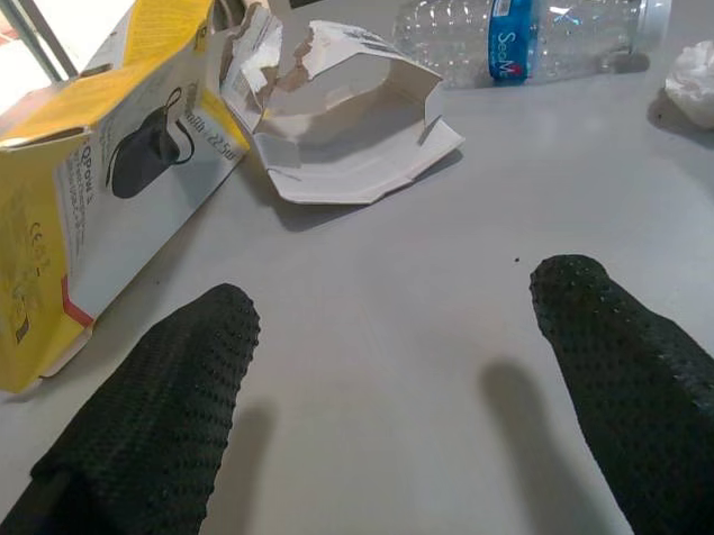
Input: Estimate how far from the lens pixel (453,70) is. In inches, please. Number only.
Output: 11.0
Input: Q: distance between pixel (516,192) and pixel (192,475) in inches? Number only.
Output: 6.4
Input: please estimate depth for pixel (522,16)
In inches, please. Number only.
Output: 9.6
